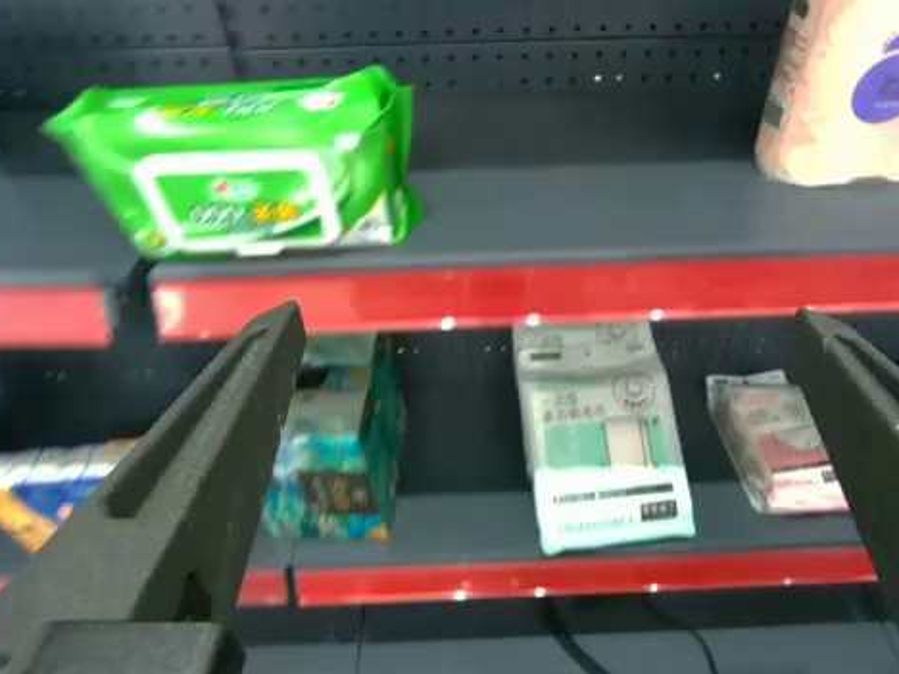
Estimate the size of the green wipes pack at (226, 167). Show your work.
Physical size ≈ 21.1 cm
Endpoints: (88, 180), (409, 152)
Size in pixels = √((409 - 88)² + (180 - 152)²) = 322 px
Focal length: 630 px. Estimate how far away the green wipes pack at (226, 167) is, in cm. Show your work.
Distance from the camera = focal length · physical size / size in pixels = 630 · 21.1 / 322 = 41.3 cm
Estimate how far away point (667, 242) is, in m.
0.440
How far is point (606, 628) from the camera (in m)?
1.029
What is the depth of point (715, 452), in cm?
81.4
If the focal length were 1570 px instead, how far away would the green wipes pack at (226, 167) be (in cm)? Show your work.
Distance from the camera = focal length · physical size / size in pixels = 1570 · 21.1 / 322 = 102.9 cm
